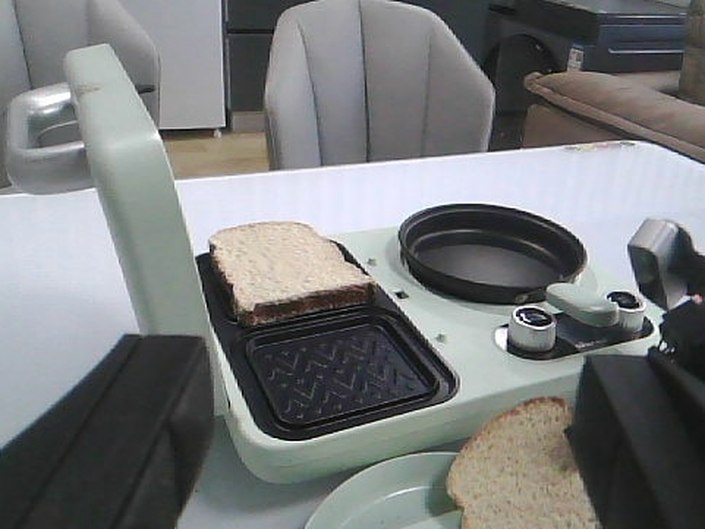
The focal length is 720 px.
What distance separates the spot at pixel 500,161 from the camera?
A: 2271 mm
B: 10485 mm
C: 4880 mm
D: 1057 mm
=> D
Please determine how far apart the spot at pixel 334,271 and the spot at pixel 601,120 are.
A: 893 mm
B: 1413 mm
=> B
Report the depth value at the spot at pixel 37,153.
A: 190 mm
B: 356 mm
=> B
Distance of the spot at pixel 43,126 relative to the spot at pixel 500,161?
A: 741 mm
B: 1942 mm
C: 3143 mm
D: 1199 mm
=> A
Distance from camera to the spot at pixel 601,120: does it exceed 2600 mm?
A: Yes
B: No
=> B
